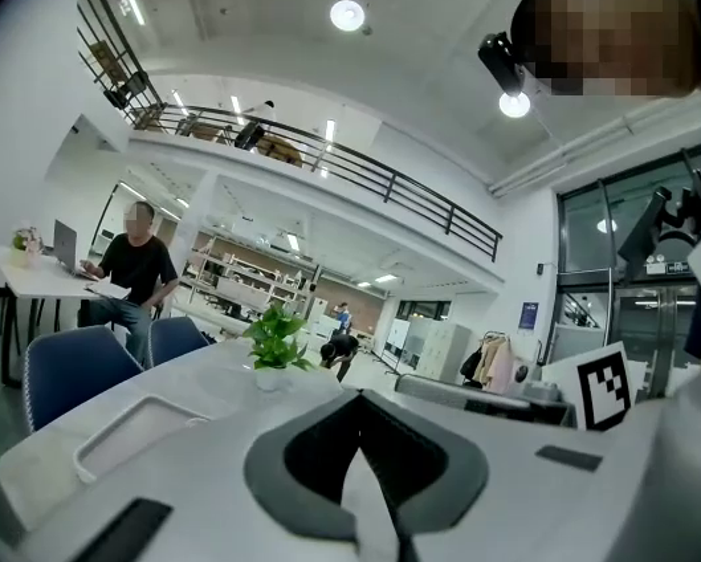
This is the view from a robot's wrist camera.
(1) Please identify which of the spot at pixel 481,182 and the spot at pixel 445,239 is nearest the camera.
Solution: the spot at pixel 445,239
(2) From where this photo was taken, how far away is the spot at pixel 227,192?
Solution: 3.83 m
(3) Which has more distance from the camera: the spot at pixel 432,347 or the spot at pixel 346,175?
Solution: the spot at pixel 432,347
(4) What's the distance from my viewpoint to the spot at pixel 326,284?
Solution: 6.35 m
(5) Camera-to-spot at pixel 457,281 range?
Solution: 4.37 m
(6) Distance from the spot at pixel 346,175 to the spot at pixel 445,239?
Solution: 2.01 m
